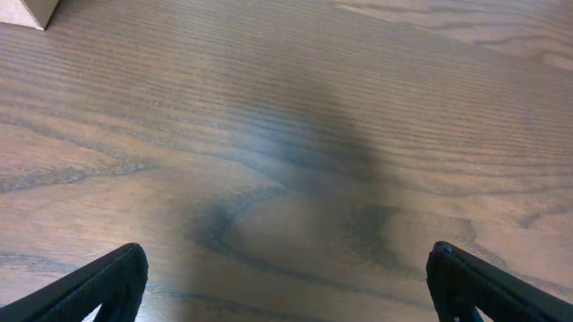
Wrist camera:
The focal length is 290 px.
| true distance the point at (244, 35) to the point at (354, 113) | 11cm |
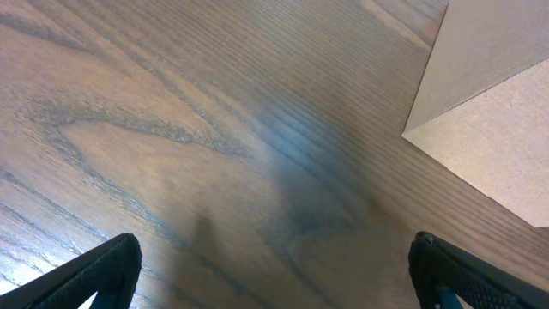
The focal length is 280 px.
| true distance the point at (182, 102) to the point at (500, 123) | 19cm |
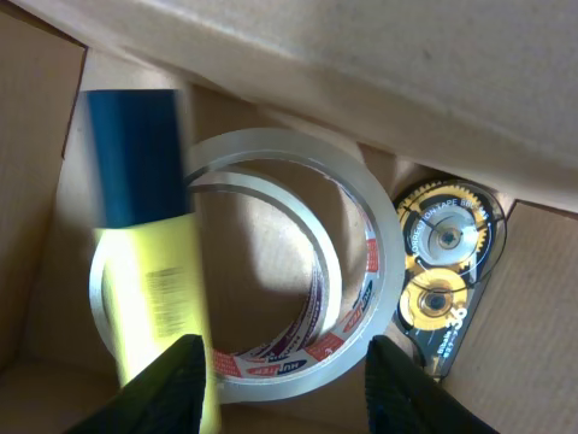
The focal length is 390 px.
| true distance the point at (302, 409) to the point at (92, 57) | 17cm |
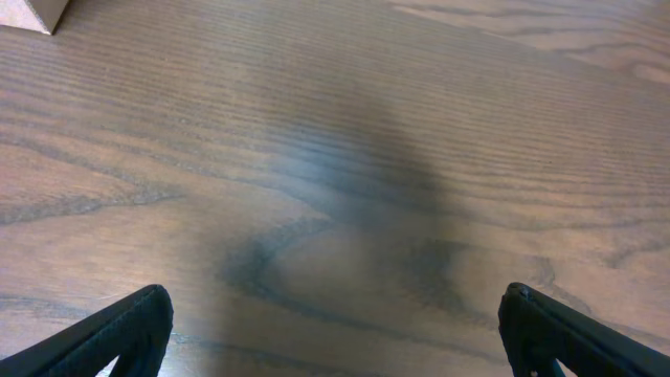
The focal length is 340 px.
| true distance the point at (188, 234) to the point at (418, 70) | 18cm |
